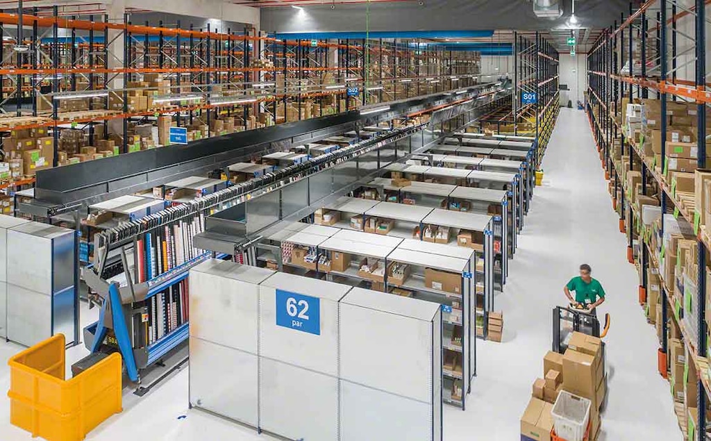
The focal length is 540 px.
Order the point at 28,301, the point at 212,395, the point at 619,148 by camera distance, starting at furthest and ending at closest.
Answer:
the point at 619,148 → the point at 28,301 → the point at 212,395

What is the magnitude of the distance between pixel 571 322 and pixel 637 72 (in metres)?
7.39

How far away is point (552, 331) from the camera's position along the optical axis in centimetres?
696

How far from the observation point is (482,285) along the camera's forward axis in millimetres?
7250

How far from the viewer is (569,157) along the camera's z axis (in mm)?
21609

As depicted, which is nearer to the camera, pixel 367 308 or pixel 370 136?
pixel 367 308

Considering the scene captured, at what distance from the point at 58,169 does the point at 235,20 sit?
37.1ft

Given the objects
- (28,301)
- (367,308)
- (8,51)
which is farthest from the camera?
(8,51)

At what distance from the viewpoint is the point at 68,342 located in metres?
6.76

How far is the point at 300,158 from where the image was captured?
11953 mm

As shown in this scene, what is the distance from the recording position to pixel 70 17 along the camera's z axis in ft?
50.5

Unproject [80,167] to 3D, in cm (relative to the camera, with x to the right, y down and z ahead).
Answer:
(-338, -65, 667)

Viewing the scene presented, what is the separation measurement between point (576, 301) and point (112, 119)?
37.3 feet

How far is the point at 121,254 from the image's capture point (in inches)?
215

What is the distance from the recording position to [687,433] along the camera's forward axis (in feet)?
16.1

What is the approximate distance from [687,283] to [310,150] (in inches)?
389

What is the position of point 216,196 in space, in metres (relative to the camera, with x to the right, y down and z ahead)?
(-1.49, -0.25, 5.82)

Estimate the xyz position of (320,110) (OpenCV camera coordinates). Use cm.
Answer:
(-119, -374, 1838)

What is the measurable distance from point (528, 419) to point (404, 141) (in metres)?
6.48

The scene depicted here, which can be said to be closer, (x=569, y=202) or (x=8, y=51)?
(x=569, y=202)

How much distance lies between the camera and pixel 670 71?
19.9 ft

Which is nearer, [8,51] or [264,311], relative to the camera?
[264,311]

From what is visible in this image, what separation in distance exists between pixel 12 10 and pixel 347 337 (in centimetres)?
1646
